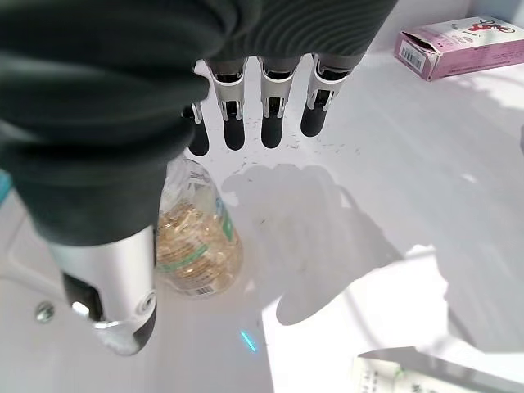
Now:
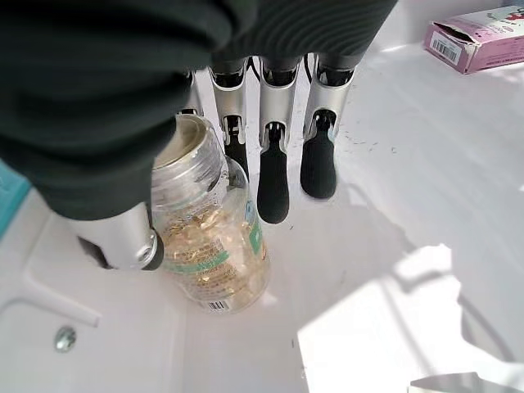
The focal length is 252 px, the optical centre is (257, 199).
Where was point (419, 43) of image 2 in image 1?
[390, 51]
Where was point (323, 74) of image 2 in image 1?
moved
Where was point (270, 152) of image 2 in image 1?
moved
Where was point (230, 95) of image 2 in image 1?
moved
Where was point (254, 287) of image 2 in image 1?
[224, 275]
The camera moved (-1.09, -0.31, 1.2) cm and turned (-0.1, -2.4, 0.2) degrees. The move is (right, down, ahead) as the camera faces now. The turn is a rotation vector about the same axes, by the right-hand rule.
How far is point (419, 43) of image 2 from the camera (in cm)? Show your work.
Match in image 1: (390, 51)
Lens distortion: small
With the camera's turn undone = (390, 51) rotated by (0.1, 2.4, -0.2) degrees = (403, 46)
Shift in x = 403 - 419 = -16 px
Pixels from centre = 403 - 257 = 146 px
Depth = (focal length * move right - pixels from centre * move ahead) / shift = (252 * (-1.09) - 146 * 1.2) / (-16) = (-274.68 - 175.2) / (-16) = -449.88 / (-16) = 28.1 cm
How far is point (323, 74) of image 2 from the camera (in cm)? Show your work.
Match in image 1: it moved, so can't triangulate
Depth by eye ~ 10.8 cm
